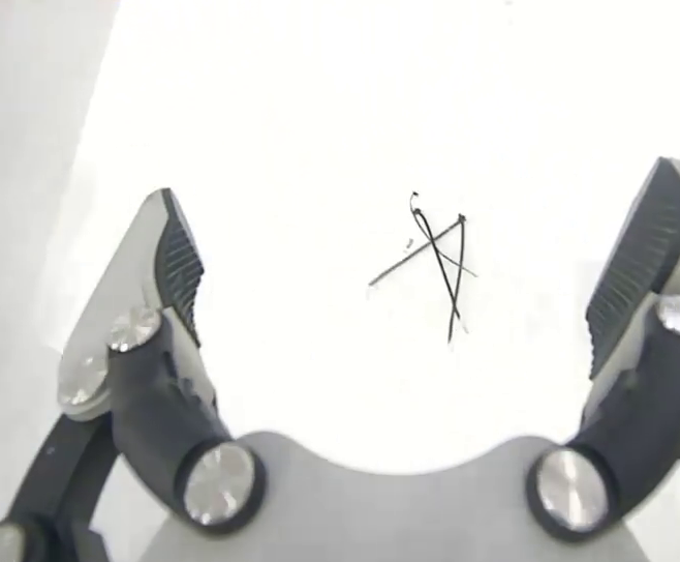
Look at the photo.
1. Estimate depth: the spot at pixel (606, 452). Roughly is fine.
67 mm
2. What depth would a depth sensor at the camera report for the spot at pixel (135, 64)? Roughly is fine.
554 mm
3. Distance from camera: which is greater, the spot at pixel (411, 293) or the spot at pixel (146, 39)?
the spot at pixel (146, 39)
4. From the camera's point of view, is the spot at pixel (437, 117) or the spot at pixel (219, 332) farther away?
the spot at pixel (219, 332)
5. What's the distance from my viewpoint to the spot at pixel (442, 127)? Roughly is fine.
340 mm
